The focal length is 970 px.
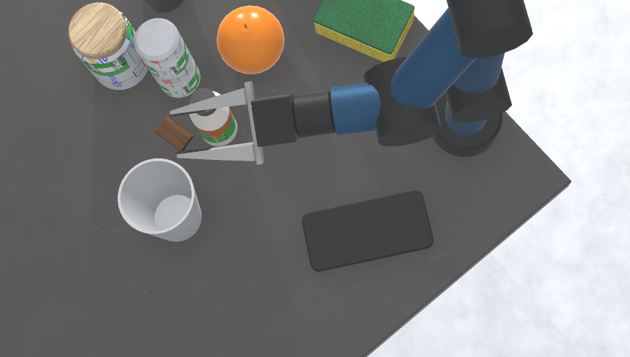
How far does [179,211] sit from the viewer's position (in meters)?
1.190

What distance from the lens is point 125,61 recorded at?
1170 millimetres

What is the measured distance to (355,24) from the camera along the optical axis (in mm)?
1197

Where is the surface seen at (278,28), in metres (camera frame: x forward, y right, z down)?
(1.184, -0.045, -0.183)

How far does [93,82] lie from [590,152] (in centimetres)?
109.9

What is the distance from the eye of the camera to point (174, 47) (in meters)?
1.108

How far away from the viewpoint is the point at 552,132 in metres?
1.968

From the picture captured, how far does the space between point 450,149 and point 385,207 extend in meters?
0.106

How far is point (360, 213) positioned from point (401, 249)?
6.6 centimetres

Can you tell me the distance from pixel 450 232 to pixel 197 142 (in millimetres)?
334

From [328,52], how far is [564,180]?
0.333 meters

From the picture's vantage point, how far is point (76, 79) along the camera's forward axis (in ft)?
4.104

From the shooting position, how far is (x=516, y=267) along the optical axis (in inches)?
74.91

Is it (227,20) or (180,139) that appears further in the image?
(227,20)

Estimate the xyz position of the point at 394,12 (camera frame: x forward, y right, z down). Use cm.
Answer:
(119.7, 9.8, -20.6)

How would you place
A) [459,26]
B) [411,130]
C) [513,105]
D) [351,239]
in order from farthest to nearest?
[513,105]
[351,239]
[411,130]
[459,26]

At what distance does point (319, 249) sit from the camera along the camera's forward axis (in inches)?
45.65

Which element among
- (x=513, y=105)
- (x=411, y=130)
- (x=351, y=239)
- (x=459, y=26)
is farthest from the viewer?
(x=513, y=105)

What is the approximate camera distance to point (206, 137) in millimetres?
1182

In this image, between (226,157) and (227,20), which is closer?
(226,157)

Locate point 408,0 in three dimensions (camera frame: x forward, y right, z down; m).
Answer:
(2.067, 0.201, -0.381)

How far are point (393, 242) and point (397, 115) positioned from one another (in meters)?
0.242

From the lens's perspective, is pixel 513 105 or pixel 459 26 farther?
pixel 513 105
